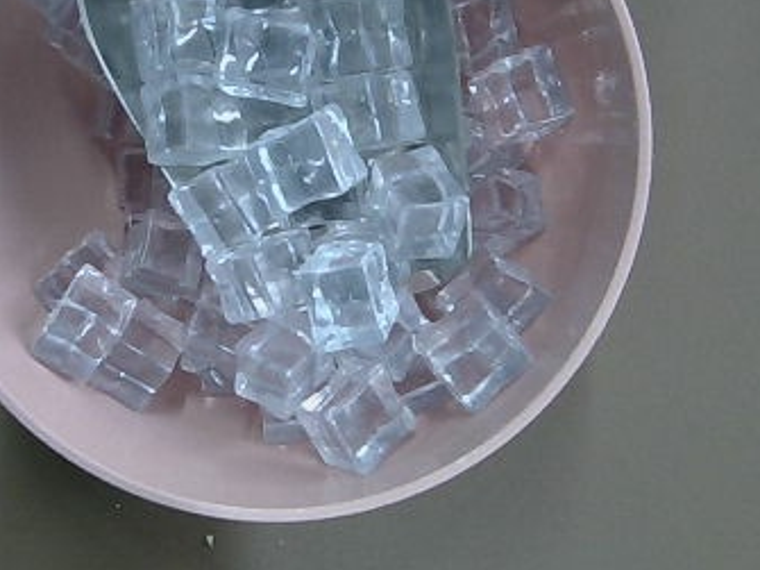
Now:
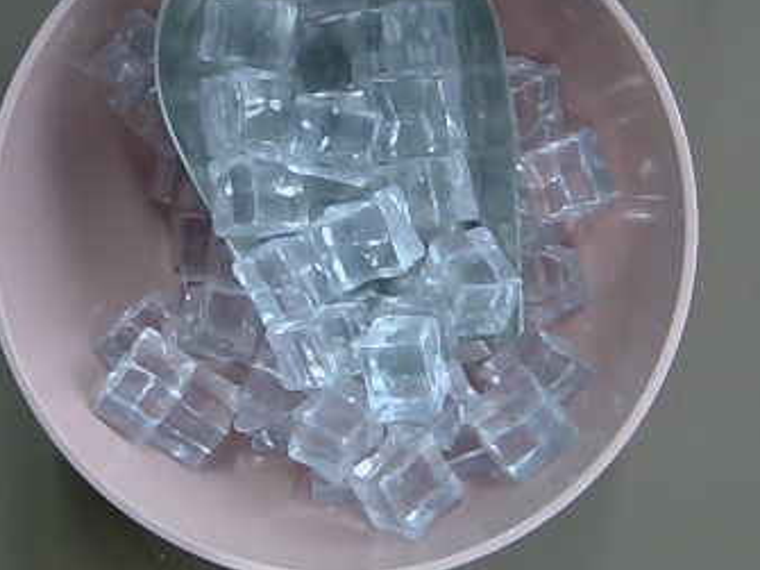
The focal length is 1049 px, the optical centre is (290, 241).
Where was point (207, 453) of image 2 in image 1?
[152, 393]
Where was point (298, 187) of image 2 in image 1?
[236, 112]
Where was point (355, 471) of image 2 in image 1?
[303, 405]
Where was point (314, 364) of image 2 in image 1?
[256, 297]
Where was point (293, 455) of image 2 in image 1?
[240, 392]
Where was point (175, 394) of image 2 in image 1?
[116, 332]
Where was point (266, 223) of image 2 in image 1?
[201, 148]
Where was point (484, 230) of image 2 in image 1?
[430, 150]
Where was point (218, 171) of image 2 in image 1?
[151, 96]
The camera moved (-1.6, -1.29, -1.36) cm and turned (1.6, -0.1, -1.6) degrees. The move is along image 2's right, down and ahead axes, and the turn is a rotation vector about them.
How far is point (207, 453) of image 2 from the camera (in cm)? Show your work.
Match in image 1: (152, 393)
Lens distortion: small
Corrected for the turn = (152, 393) rotated by (-1.6, 0.1, 1.6) degrees = (149, 419)
Disparity in x = 149 − 207 = -58 px
Pixels from centre = 149 − 290 = -141 px
Depth = (focal length × move right − pixels from centre × move ahead) / disparity = (1049 × (-1.6) − (-141) × (-1.36)) / (-58) = (-1678.4 − 191.76) / (-58) = -1870.16 / (-58) = 32.2 cm
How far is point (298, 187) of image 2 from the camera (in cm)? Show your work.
Match in image 1: (236, 112)
Lens distortion: small
Corrected for the turn = (236, 112) rotated by (-1.6, 0.1, 1.6) degrees = (241, 140)
Disparity in x = 241 − 298 = -57 px
Pixels from centre = 241 − 290 = -49 px
Depth = (focal length × move right − pixels from centre × move ahead) / disparity = (1049 × (-1.6) − (-49) × (-1.36)) / (-57) = (-1678.4 − 66.64) / (-57) = -1745.04 / (-57) = 30.6 cm
